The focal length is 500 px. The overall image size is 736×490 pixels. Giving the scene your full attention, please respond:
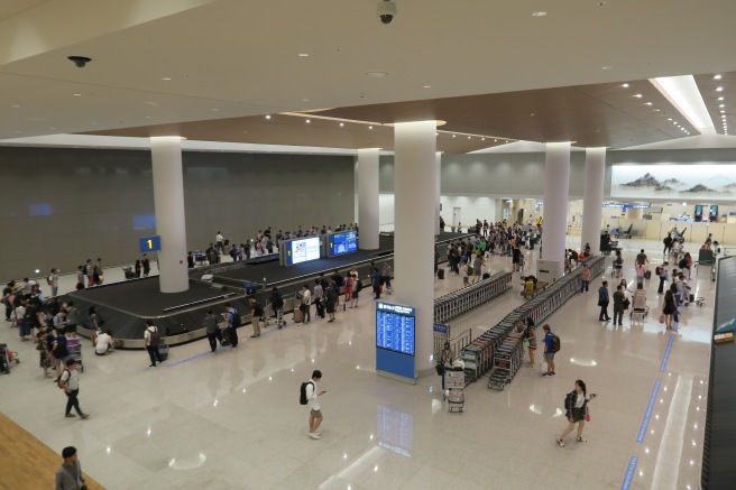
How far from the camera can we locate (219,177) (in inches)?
1206

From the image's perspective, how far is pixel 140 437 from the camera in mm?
9086

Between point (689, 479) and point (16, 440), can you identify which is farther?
point (16, 440)

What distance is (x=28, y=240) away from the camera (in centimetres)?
2256

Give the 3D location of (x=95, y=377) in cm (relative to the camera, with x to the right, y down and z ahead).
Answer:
(-659, 321, 1209)

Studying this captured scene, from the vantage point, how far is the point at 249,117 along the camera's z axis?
13.5m

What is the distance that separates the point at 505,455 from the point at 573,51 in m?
6.49

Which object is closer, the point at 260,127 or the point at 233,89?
the point at 233,89

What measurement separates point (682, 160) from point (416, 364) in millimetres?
30183

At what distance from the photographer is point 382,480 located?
7711mm

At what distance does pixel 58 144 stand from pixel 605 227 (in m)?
38.6

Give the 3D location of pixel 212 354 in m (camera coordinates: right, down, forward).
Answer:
(-4.24, 3.00, 13.61)

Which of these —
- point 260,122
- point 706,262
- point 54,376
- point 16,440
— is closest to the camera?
point 16,440

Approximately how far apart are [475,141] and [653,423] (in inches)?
737

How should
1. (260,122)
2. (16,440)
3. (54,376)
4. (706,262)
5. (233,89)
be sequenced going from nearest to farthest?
(233,89) → (16,440) → (54,376) → (260,122) → (706,262)

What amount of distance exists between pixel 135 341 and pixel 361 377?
683cm

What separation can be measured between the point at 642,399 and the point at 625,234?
1297 inches

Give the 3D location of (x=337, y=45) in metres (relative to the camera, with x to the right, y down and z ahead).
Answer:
(-0.29, -1.85, 4.63)

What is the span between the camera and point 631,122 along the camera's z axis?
1642cm

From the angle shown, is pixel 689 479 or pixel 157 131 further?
pixel 157 131

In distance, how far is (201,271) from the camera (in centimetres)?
2247

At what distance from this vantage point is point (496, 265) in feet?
91.5

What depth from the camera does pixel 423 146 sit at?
1193 cm
